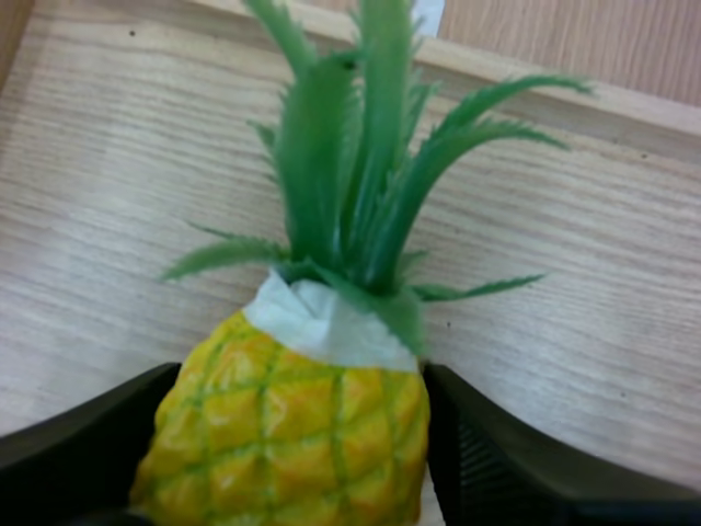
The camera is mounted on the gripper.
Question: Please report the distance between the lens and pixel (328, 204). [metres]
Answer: 0.083 m

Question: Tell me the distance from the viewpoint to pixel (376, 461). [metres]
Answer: 0.074 m

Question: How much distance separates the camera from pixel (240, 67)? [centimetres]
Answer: 13.3 cm

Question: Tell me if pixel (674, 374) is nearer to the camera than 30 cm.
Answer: yep

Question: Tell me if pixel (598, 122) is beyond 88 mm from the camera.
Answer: yep

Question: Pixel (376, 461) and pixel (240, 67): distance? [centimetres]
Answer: 12.1 cm

